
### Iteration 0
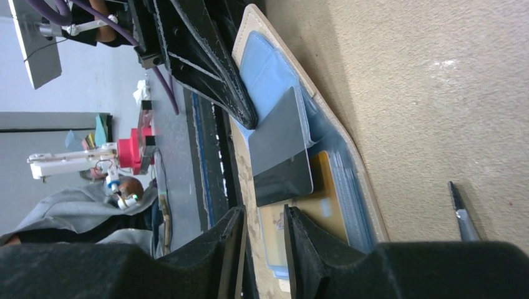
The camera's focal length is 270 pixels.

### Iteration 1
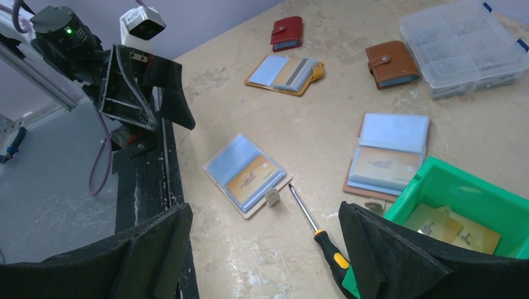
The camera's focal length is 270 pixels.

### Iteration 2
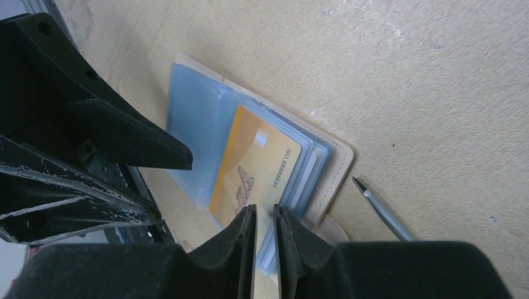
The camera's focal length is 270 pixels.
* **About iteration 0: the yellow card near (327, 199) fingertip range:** 3.3 cm.
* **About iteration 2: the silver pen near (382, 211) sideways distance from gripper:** 5.4 cm to the right.
